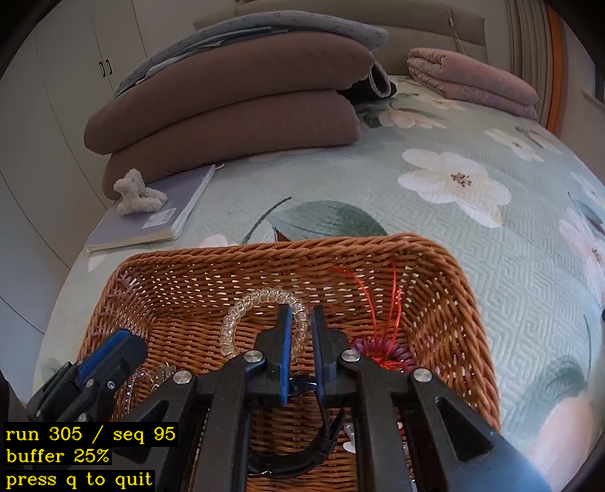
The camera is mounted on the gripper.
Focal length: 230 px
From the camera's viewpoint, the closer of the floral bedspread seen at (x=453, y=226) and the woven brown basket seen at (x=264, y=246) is the woven brown basket.
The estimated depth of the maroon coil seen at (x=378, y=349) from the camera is 14.3 centimeters.
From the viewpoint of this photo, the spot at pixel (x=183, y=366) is 15.6 centimeters away.
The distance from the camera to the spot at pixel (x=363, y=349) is 14.6 centimeters.
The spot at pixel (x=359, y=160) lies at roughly 34.5 centimeters from the camera.
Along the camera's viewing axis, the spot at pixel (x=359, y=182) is 30.1 centimeters out.
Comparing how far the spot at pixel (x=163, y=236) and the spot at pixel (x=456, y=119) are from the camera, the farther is the spot at pixel (x=456, y=119).
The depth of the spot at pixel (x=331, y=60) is 28.7 centimeters.
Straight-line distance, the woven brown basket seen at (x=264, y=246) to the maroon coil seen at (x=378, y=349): 10.7 centimeters.
